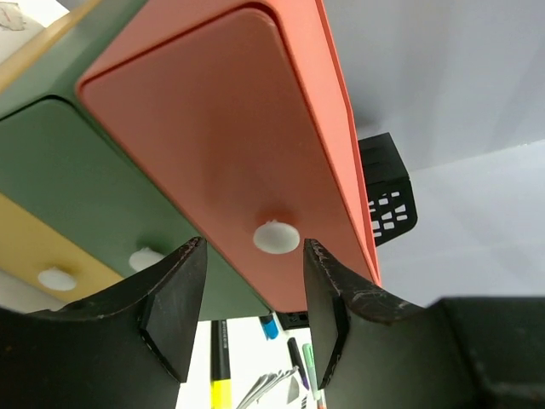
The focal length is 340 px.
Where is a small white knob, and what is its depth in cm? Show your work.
Pixel: (275, 238)
Edge pixels: (255, 232), (298, 243)
Size in the image = sqrt((298 - 255)^2 + (243 - 232)^2) = 44 px
Actual size ≈ 2.1 cm
Depth = focal length * actual size / size in the image = 340 * 2.1 / 44 = 16.2 cm
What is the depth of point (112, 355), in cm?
6.1
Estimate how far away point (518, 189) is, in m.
0.853
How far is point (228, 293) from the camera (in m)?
0.215
